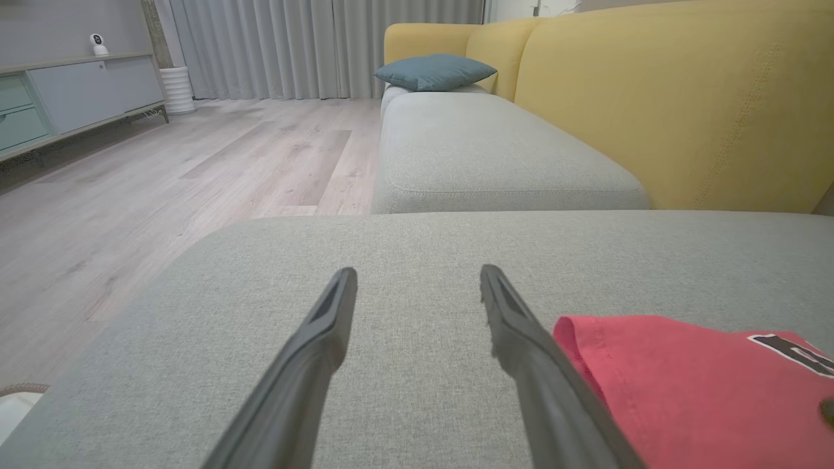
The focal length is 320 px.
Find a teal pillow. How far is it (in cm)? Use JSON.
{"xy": [441, 72], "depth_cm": 152.9}
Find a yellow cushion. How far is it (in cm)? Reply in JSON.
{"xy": [687, 83], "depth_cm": 58.5}
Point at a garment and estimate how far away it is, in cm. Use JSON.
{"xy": [711, 393], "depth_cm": 16.2}
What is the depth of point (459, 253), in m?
0.34
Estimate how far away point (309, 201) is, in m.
1.30
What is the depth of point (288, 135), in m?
2.15
